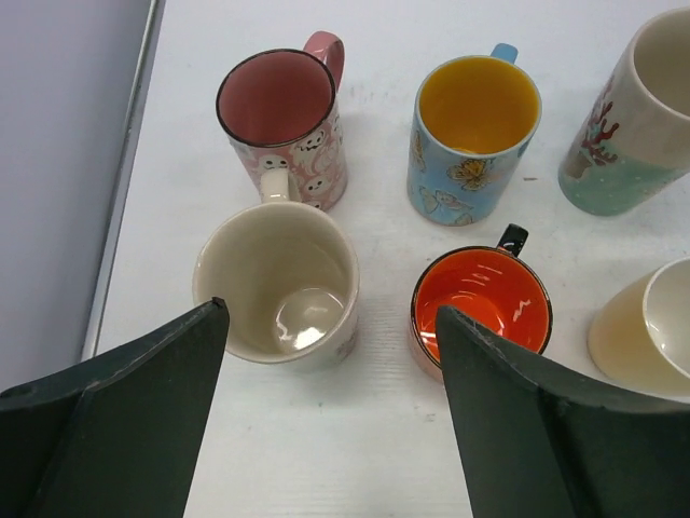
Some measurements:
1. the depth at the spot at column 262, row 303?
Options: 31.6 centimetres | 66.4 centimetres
31.6 centimetres
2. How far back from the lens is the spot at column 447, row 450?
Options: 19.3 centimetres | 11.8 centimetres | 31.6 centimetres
31.6 centimetres
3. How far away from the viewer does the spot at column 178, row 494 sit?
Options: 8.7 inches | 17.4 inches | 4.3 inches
4.3 inches
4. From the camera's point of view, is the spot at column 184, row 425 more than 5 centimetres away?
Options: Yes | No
Yes
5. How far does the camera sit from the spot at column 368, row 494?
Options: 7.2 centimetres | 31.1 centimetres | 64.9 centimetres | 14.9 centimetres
31.1 centimetres
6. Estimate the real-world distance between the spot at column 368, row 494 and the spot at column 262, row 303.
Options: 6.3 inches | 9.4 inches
6.3 inches
